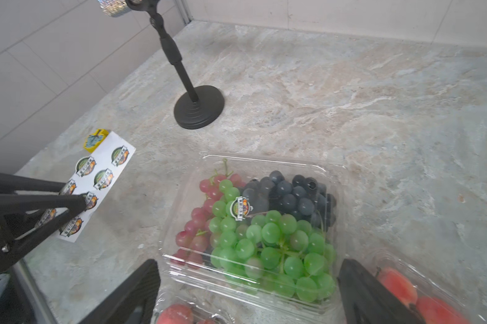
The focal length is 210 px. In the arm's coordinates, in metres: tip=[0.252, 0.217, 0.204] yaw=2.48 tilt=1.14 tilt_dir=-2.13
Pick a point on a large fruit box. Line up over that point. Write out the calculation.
Large fruit box: at (259, 225)
Spot straight below the gripper: (279, 298)
Offset right in the picture ≈ -0.015 m
Offset up in the picture ≈ 0.060 m
Picture right, in the arm's axes = (cos(yaw), sin(yaw)) = (cos(2.48), sin(2.48)) = (-0.789, 0.614)
Picture up, in the arm's axes = (-sin(yaw), cos(yaw)) = (-0.614, -0.789)
Move = offset right × picture right + offset up × picture up = -0.015 × (-0.789, 0.614) + 0.060 × (-0.614, -0.789) = (-0.025, -0.057) m
New position = tip + move = (0.252, 0.217) + (-0.025, -0.057) = (0.227, 0.160) m
Length of the move = √((-0.025)² + (-0.057)²) = 0.062 m
Lined up already (within 0.02 m)? 0.062 ≥ 0.02, so no
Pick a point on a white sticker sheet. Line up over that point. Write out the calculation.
White sticker sheet: at (98, 178)
Spot straight below the gripper: (279, 298)
Offset right in the picture ≈ -0.179 m
Offset up in the picture ≈ 0.099 m
Picture right, in the arm's axes = (cos(yaw), sin(yaw)) = (cos(2.48), sin(2.48)) = (-0.789, 0.614)
Picture up, in the arm's axes = (-sin(yaw), cos(yaw)) = (-0.614, -0.789)
Move = offset right × picture right + offset up × picture up = -0.179 × (-0.789, 0.614) + 0.099 × (-0.614, -0.789) = (0.080, -0.188) m
New position = tip + move = (0.252, 0.217) + (0.080, -0.188) = (0.332, 0.029) m
Length of the move = √(0.080² + (-0.188)²) = 0.204 m
Lined up already (within 0.02 m)? 0.204 ≥ 0.02, so no
